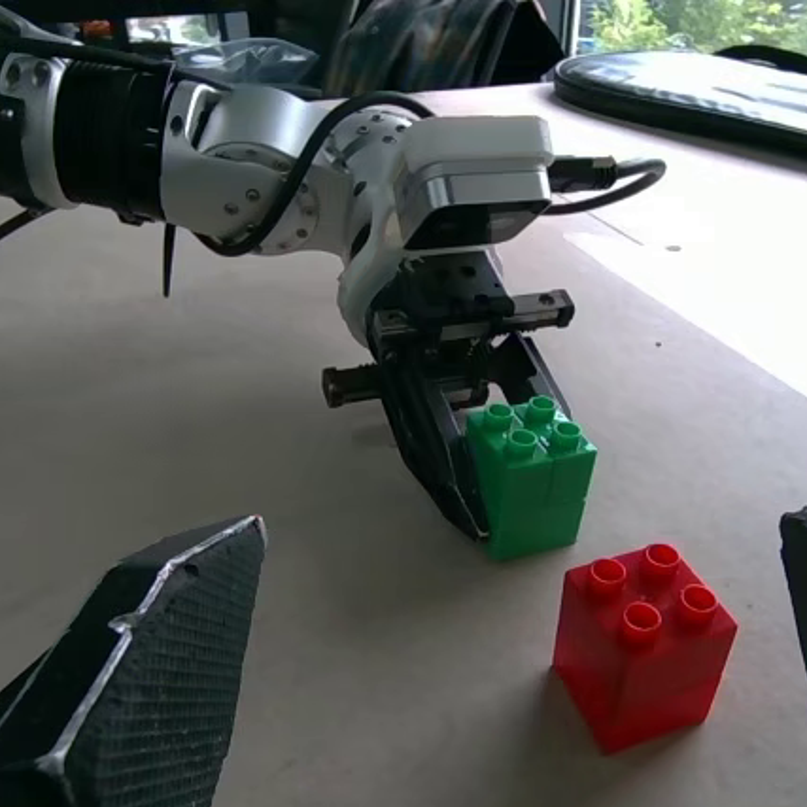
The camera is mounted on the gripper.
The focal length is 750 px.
<question>The red cube at (647, 634): how wide? Give it in m. No need to be exact.</question>
<answer>0.05 meters</answer>
<question>I want to know how far the red cube at (647, 634) is from the camera. Give it in m. No need to be exact.</question>
<answer>0.17 meters</answer>
